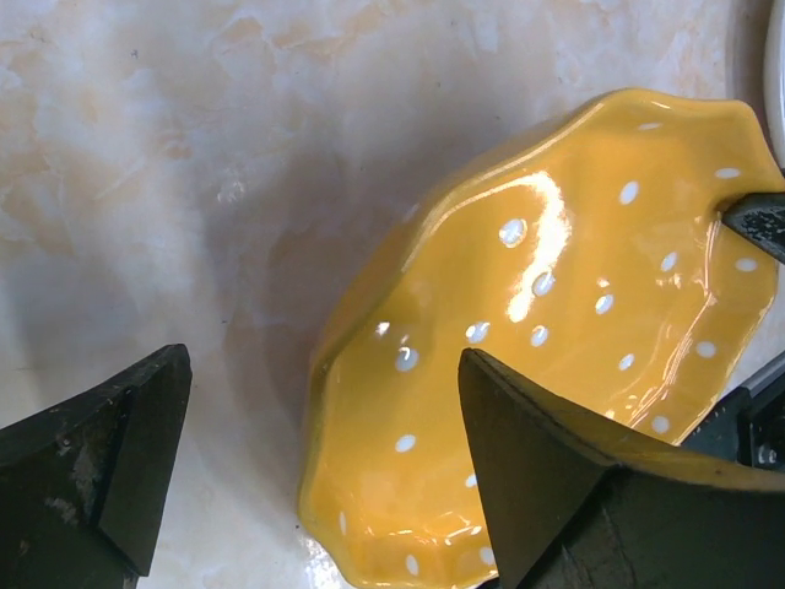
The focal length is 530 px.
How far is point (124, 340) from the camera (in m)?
0.156
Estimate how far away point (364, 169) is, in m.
0.195
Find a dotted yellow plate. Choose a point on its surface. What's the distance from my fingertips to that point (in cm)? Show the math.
Where the fingertips would meet: pixel (320, 363), depth ≈ 14.9 cm
Dotted yellow plate: pixel (566, 264), depth ≈ 17.0 cm
Forward = object depth - fingertip depth = 17.0 - 14.9 = 2.1 cm
Right of the fingertips ≈ 7.9 cm
Down from the fingertips ≈ -2.9 cm
Total distance = sqrt(forward^2 + right^2 + down^2) = sqrt(2.1^2 + 7.9^2 + (-2.9)^2) = 8.7 cm
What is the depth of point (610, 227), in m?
0.170
